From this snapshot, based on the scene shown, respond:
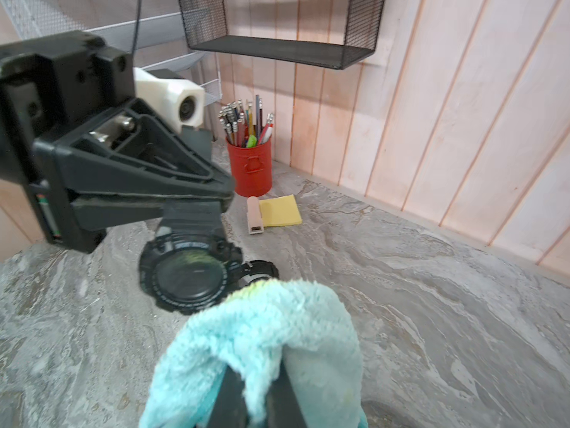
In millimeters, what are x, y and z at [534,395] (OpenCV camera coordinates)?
(276, 188, 325)

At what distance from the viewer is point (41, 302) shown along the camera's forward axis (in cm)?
38.5

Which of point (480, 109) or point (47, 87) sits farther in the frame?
point (480, 109)

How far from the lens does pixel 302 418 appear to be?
6.3 centimetres

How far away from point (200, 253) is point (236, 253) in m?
0.020

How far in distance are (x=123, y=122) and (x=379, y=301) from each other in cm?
38.9

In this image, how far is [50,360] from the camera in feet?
1.070

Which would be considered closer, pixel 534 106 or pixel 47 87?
pixel 47 87

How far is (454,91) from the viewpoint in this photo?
16.98 inches

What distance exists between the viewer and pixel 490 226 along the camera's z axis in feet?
1.609

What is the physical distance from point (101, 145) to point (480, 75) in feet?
1.614

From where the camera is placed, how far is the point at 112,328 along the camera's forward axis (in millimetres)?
362

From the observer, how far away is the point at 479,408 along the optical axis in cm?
31.4

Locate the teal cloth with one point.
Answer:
(262, 328)

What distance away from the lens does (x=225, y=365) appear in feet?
0.251

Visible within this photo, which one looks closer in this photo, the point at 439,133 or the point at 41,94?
the point at 41,94

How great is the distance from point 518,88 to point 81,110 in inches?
20.08

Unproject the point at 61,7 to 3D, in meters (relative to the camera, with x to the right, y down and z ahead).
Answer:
(-0.412, -0.356, 0.431)
